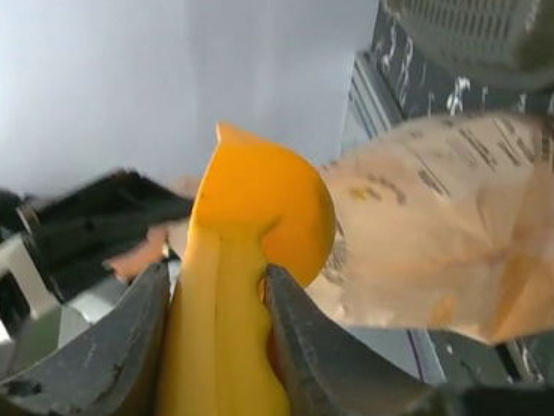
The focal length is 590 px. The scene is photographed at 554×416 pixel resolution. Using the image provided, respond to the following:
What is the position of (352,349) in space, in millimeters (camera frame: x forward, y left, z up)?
(90, -11, -21)

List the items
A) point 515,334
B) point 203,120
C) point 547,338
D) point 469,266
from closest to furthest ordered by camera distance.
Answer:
1. point 469,266
2. point 515,334
3. point 547,338
4. point 203,120

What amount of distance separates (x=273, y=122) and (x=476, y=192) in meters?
0.66

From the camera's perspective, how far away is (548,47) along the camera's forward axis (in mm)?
299

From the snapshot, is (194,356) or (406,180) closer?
(194,356)

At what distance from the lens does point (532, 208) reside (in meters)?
0.31

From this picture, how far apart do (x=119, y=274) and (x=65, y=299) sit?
4.2 centimetres

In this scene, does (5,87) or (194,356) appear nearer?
(194,356)

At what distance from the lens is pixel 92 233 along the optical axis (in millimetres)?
403

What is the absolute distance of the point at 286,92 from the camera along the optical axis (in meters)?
0.90

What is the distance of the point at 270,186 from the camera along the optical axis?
174 millimetres

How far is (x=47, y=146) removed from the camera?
0.90 m

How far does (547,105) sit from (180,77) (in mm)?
540

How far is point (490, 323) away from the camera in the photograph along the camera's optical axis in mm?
339

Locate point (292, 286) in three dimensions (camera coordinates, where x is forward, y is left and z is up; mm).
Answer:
(122, -3, -16)

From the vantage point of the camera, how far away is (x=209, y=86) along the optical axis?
87.1 cm

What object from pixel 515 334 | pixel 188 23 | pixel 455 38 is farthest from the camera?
pixel 188 23

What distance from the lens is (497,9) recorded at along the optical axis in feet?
1.12

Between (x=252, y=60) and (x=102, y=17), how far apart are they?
0.22m

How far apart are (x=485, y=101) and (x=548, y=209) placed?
0.780 feet

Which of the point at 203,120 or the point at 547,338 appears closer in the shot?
the point at 547,338

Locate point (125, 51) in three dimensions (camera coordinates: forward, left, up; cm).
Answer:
(80.2, 21.2, 21.8)
